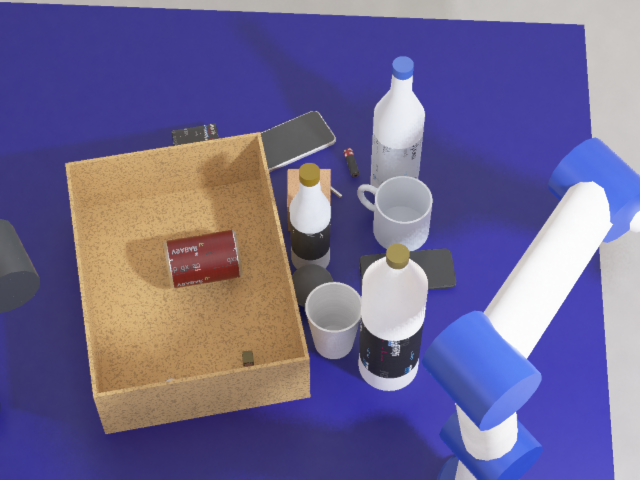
What's the distance from my viewpoint to the bottle located at (310, 220)?
[A] 0.94 m
[B] 1.98 m

B

How far back from the lens is the phone located at (296, 139)?
[A] 1.23 m
[B] 2.23 m

B

How far is the battery located at (351, 163) from me, looking through this camera?
[A] 4.06 m
[B] 1.18 m
[C] 2.19 m

C

Could you estimate how far the can located at (203, 259) is from the camera?
[A] 2.03 m
[B] 3.96 m

A

What's the distance to the spot at (164, 343) from the camera position?
[A] 0.96 m
[B] 2.03 m
[C] 0.21 m
[D] 0.45 m

B

